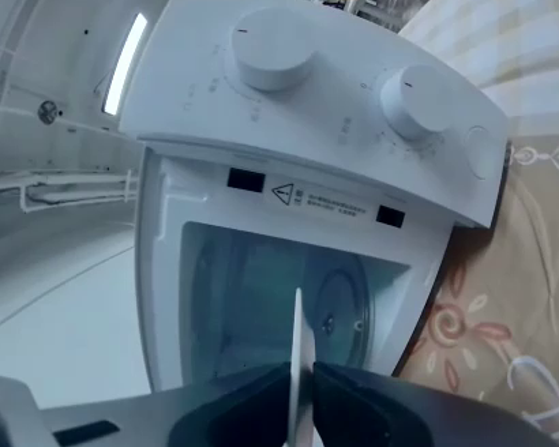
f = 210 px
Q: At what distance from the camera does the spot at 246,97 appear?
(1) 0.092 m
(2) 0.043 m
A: (1)
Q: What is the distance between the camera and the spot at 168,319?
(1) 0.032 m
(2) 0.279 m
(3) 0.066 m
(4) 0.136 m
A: (4)
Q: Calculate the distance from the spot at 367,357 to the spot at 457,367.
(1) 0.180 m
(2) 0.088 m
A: (2)
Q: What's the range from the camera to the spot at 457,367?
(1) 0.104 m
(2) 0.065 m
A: (1)
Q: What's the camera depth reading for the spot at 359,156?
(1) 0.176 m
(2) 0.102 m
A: (2)
